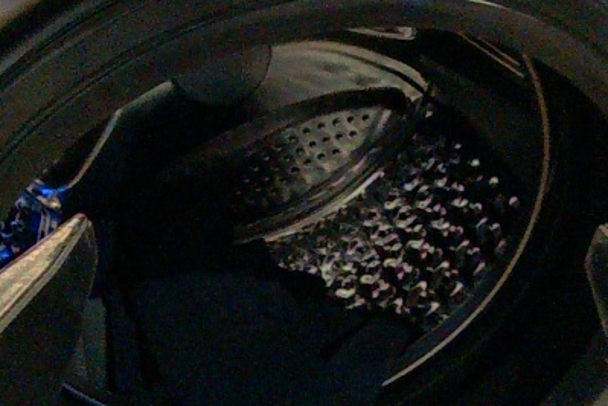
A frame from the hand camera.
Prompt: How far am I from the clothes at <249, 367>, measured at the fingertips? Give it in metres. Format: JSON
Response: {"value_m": 0.407}

